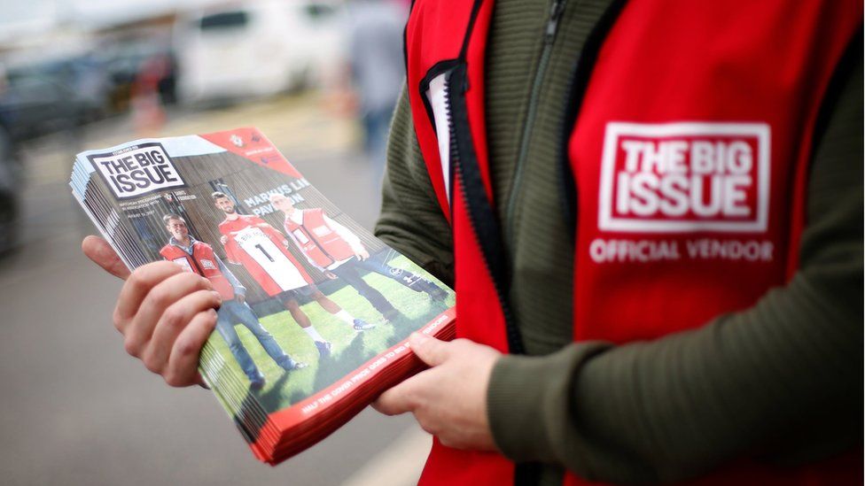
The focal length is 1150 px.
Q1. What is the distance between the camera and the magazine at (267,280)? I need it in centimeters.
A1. 90.3cm

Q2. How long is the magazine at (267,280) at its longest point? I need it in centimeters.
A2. 28.0cm

